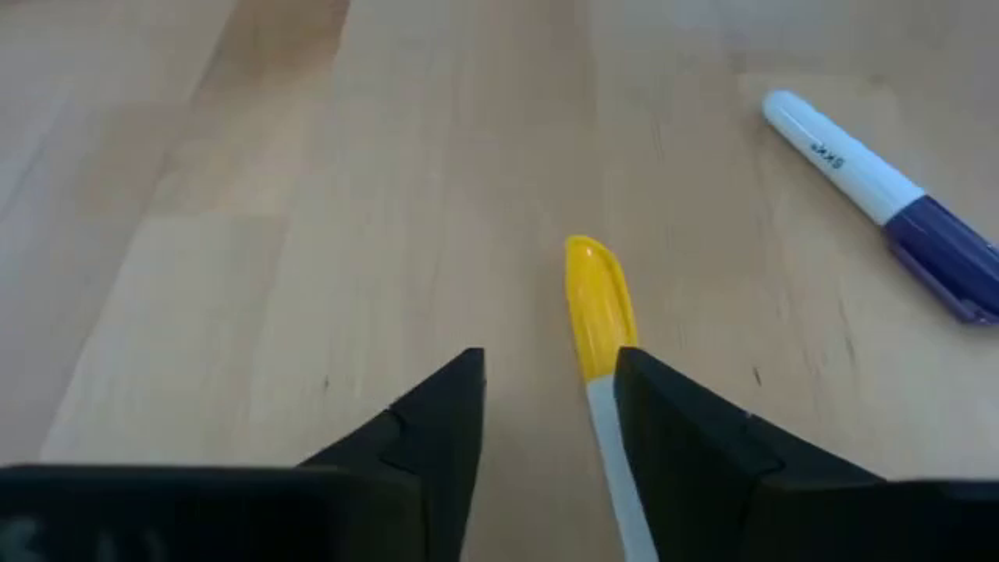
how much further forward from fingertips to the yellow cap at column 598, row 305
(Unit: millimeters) 15
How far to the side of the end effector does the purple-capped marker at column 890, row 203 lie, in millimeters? 92 right
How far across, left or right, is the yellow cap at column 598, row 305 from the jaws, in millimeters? 12 right
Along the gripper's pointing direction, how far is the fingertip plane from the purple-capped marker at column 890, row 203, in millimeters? 36
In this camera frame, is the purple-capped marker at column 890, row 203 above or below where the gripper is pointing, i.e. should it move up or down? up
